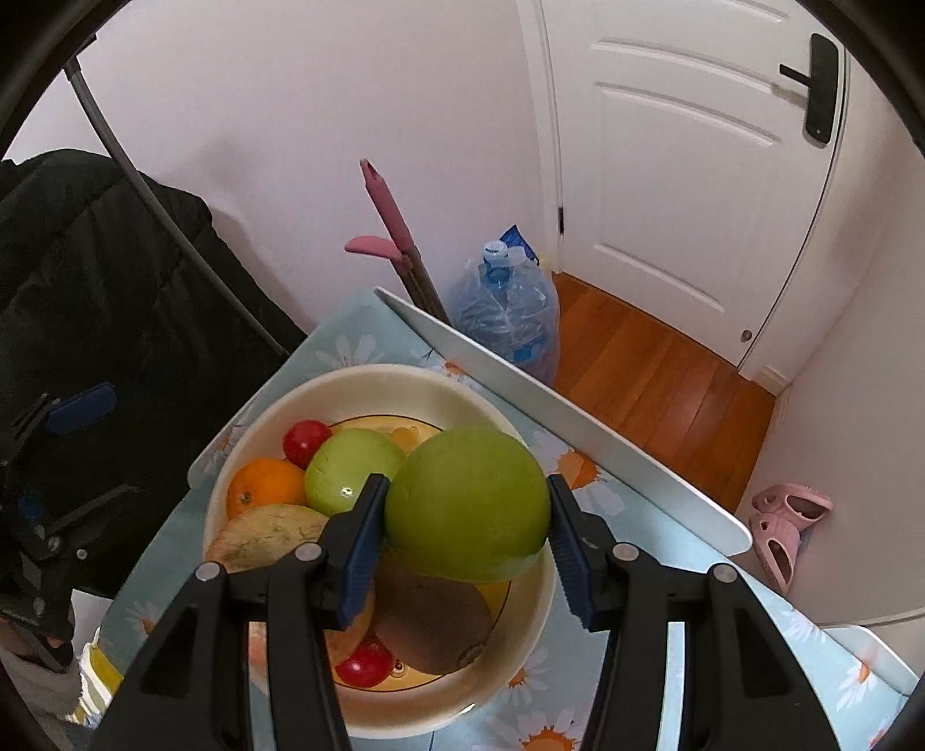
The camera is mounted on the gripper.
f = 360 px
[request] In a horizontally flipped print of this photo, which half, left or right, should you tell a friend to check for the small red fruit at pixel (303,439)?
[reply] right
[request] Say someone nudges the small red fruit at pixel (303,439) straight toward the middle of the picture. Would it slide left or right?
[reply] right
